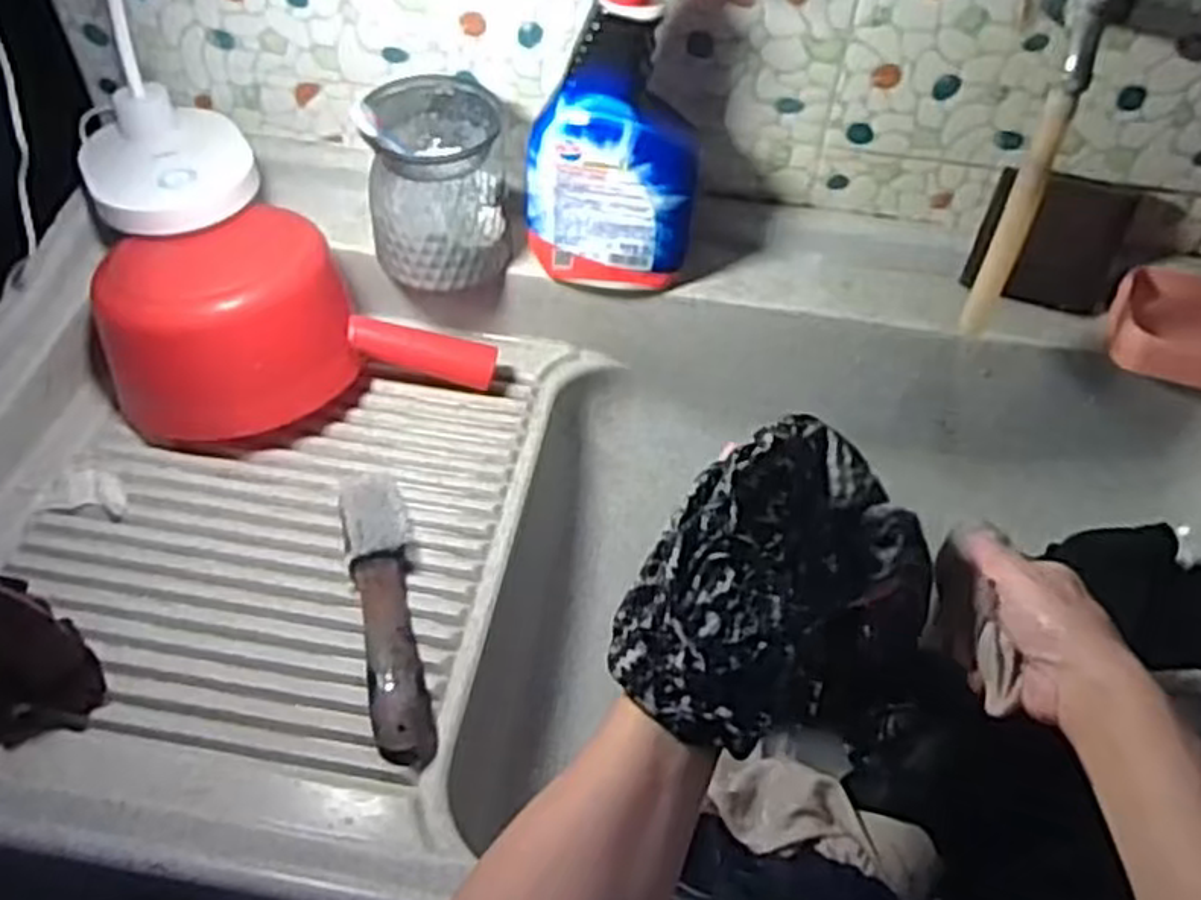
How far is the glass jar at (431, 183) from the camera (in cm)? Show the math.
Edges: (431, 74), (431, 292)
Real size across the line of sight ≈ 16.4 cm
Size in pixels = 292 - 74 = 218 px
Focal length ≈ 1000 px
Distance = focal length · real size / size in pixels = 1000 · 16.4 / 218 = 75.2 cm
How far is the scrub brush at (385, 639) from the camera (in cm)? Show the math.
Edges: (370, 475), (406, 768)
Real size across the line of sight ≈ 18.5 cm
Size in pixels = √((406 - 370)² + (768 - 475)²) = 295 px
Distance = focal length · real size / size in pixels = 1000 · 18.5 / 295 = 62.7 cm
